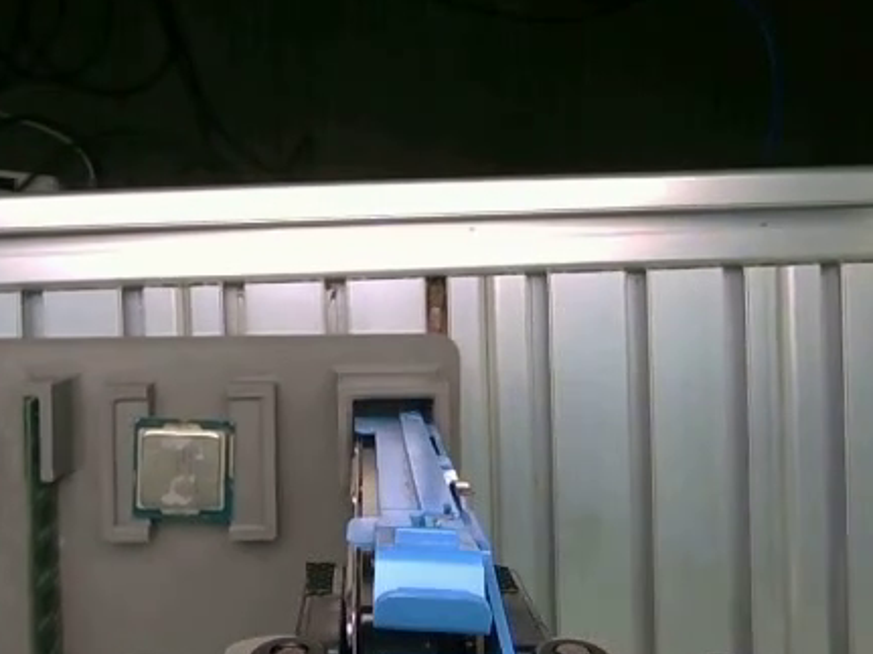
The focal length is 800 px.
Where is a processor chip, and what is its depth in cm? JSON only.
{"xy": [183, 456], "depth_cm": 29.5}
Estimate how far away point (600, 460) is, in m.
0.320
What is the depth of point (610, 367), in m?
0.320
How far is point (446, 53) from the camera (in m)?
1.141
